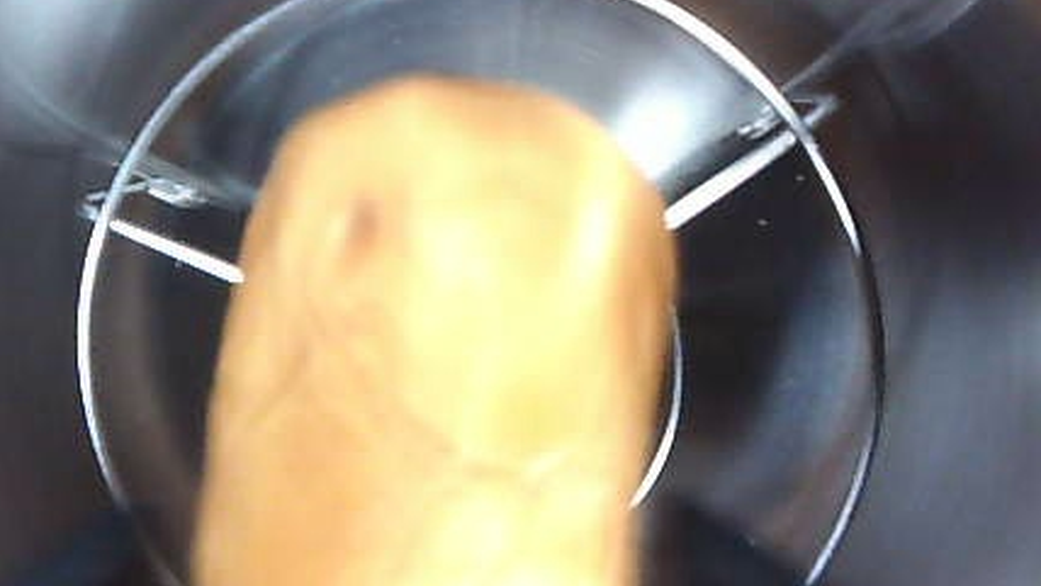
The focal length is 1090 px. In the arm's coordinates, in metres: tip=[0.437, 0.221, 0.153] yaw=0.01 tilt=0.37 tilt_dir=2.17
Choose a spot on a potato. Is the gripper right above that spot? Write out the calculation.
Potato: pixel (429, 499)
Spot straight below the gripper: (412, 537)
Offset right in the image ≈ 0.007 m
Offset up in the image ≈ 0.012 m
Image right, in the arm's axes = (cos(yaw), sin(yaw)) = (cos(0.01), sin(0.01)) = (1.000, 0.010)
Image up, in the arm's axes = (-sin(yaw), cos(yaw)) = (-0.010, 1.000)
Move = offset right × image right + offset up × image up = 0.007 × (1.000, 0.010) + 0.012 × (-0.010, 1.000) = (0.007, 0.012) m
Target = tip + move = (0.437, 0.221) + (0.007, 0.012) = (0.444, 0.233) m
Distance to move = √(0.007² + 0.012²) = 0.014 m
Lined up (within 0.02 m)? 0.014 < 0.02, so yes
